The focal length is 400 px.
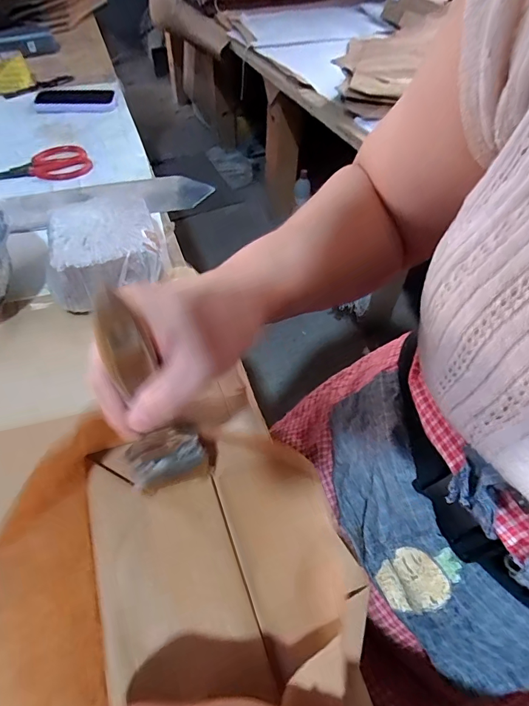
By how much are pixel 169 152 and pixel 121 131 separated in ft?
5.402

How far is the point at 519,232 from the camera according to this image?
0.625ft

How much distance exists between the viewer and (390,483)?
0.278 meters

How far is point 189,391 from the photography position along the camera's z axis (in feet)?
0.629

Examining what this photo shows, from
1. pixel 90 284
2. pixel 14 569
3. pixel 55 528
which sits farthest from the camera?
pixel 90 284

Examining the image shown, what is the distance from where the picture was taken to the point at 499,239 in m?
0.198

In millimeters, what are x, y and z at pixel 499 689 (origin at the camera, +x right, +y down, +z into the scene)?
(146, 213, 235)

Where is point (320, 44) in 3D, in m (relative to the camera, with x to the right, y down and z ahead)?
(0.175, -1.028, 1.549)

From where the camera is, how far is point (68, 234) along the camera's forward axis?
43.1 centimetres

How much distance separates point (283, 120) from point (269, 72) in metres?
0.186

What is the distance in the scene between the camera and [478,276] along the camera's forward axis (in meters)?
0.202

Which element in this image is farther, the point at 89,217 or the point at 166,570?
the point at 89,217

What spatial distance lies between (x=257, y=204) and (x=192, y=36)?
0.774 m

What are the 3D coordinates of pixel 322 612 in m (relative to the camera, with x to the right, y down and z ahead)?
(0.031, 0.147, 0.207)

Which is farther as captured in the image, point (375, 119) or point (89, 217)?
point (375, 119)

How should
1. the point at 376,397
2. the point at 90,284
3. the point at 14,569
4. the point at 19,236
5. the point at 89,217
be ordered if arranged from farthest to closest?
the point at 19,236
the point at 89,217
the point at 90,284
the point at 376,397
the point at 14,569

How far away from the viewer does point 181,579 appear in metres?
0.242

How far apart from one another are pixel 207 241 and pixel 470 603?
173.1 cm

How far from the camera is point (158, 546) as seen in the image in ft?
0.828

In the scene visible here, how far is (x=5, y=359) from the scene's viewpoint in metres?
0.374

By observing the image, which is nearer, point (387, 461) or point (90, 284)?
point (387, 461)

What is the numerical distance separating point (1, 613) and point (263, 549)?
151 millimetres

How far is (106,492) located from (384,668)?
276 millimetres
